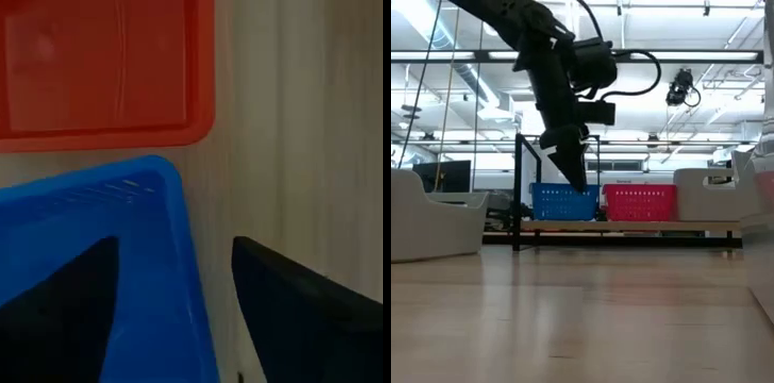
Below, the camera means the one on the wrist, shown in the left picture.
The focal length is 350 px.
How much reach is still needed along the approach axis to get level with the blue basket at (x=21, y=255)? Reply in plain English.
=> The approach depth from the fingertips to the blue basket at (x=21, y=255) is about 7.8 centimeters.
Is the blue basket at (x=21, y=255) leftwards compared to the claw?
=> Yes.
